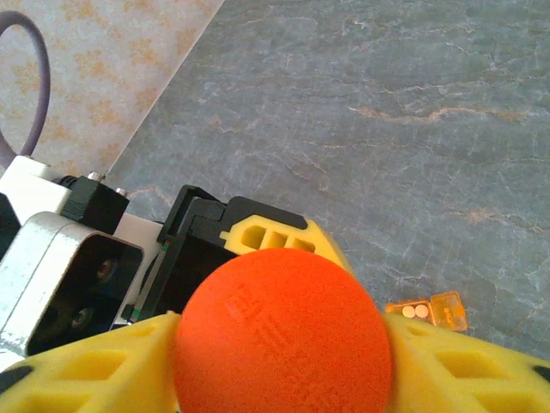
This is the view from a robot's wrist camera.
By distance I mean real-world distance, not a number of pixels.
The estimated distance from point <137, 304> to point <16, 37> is 0.578 m.
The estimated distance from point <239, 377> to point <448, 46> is 0.403 m.
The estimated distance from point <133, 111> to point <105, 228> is 0.640 m.
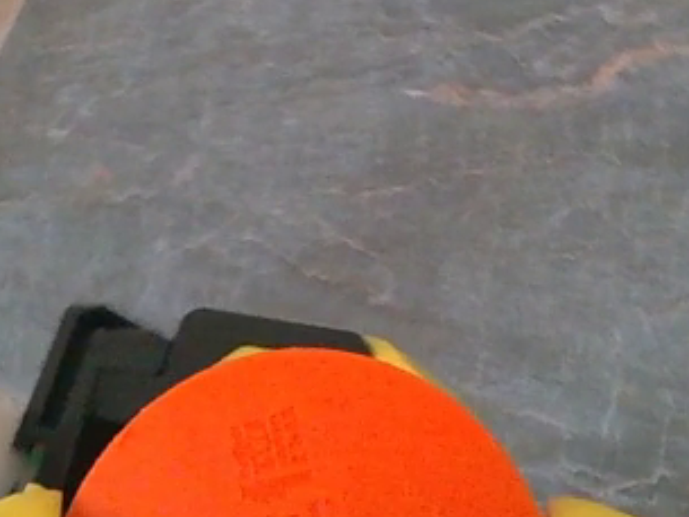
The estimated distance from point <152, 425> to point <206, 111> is 0.440 m.
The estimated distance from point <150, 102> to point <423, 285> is 0.230 m.
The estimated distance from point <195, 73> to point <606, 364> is 0.297 m.
